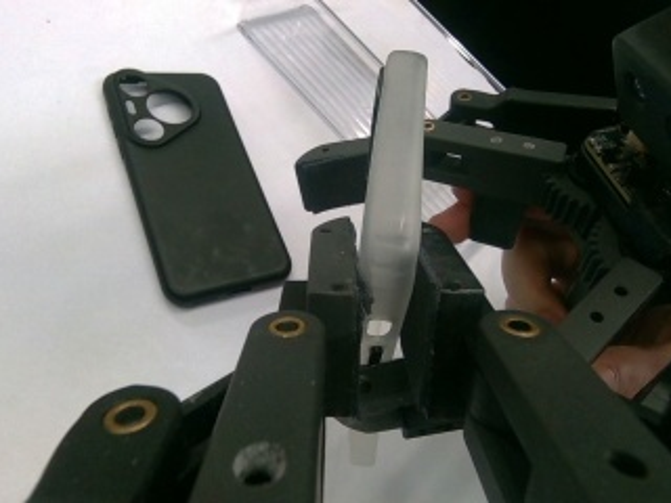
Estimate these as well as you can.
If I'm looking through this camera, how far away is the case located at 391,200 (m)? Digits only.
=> 0.084
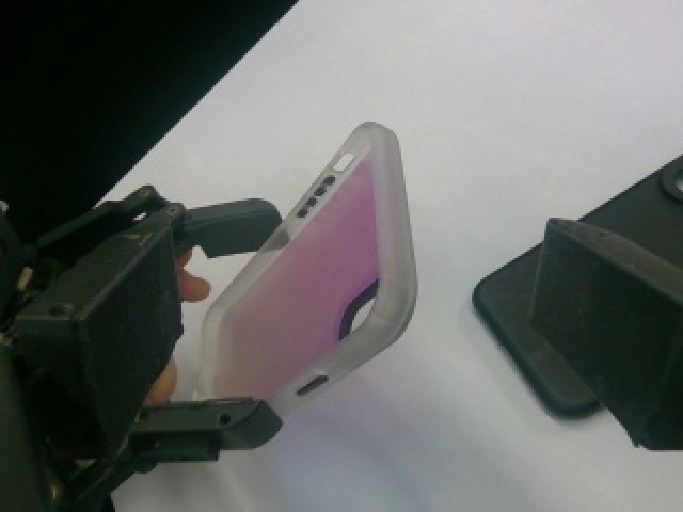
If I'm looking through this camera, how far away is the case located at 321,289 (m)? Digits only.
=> 0.152
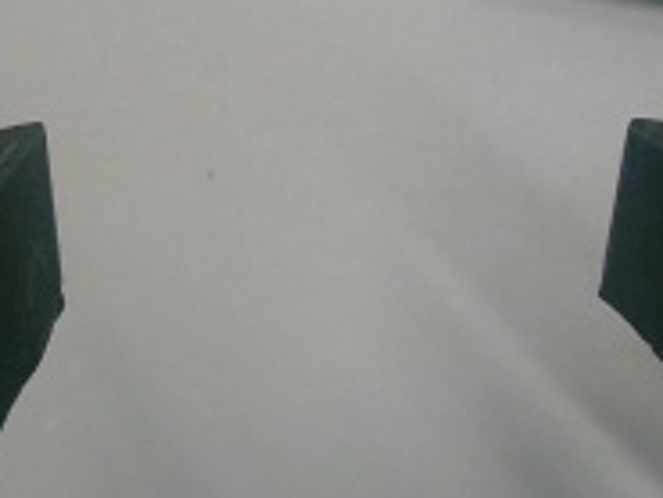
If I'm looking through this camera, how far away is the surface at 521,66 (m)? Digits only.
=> 0.202
